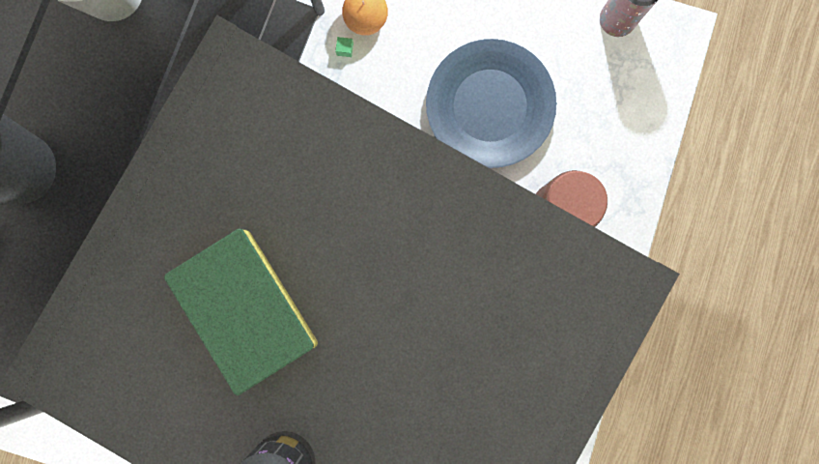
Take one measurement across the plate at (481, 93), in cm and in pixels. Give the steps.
True size ≈ 17.7 cm
Opposite edges: (436, 68), (549, 131)
Apparent size = √((549 - 436)² + (131 - 68)²) = 129 px
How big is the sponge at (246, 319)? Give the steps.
True size ≈ 9.8 cm
Opposite edges: (204, 251), (278, 371)
Apparent size = √((278 - 204)² + (371 - 251)²) = 141 px
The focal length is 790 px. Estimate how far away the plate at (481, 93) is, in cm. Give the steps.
Distance = focal length × true size / apparent size = 790 × 17.7 / 129 = 108.4 cm
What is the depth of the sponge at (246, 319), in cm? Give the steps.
Distance = focal length × true size / apparent size = 790 × 9.8 / 141 = 54.9 cm
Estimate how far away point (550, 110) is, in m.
1.088
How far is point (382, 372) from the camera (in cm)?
57.3
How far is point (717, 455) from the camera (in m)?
1.785
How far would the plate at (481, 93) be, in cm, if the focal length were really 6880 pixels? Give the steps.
Distance = focal length × true size / apparent size = 6880 × 17.7 / 129 = 944.0 cm
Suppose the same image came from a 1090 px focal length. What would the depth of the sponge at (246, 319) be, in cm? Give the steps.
Distance = focal length × true size / apparent size = 1090 × 9.8 / 141 = 75.8 cm
